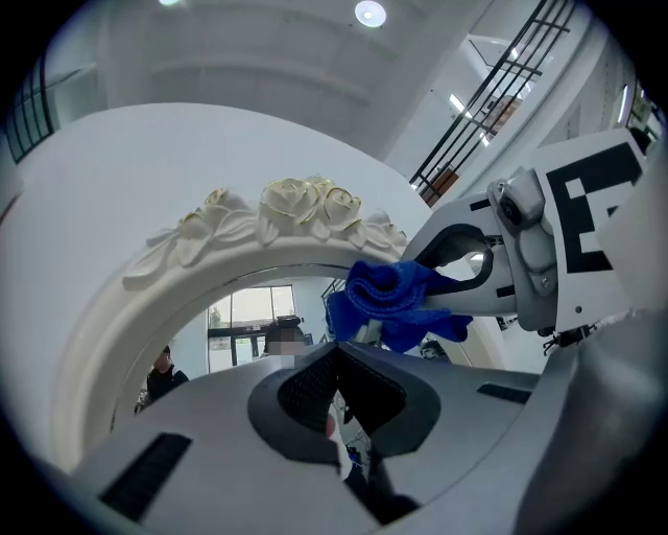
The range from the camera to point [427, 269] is five inches.
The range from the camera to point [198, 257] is four inches.
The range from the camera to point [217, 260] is four inches.
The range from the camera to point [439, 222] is five inches.
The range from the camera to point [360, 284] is five inches.
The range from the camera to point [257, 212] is five inches.
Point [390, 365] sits three inches from the camera.
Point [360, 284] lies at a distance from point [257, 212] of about four inches.
